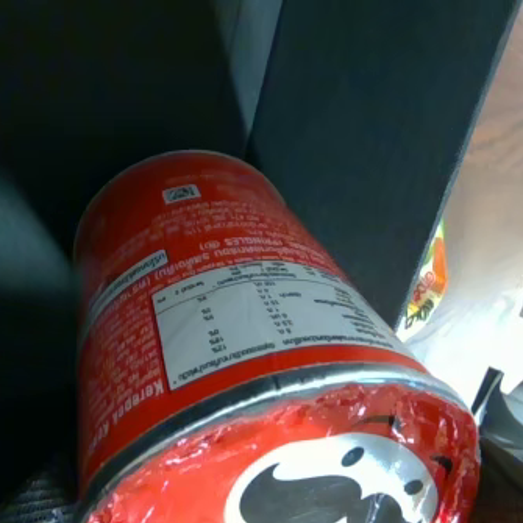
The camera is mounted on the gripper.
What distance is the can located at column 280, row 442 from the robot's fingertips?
Approximately 0.025 m.
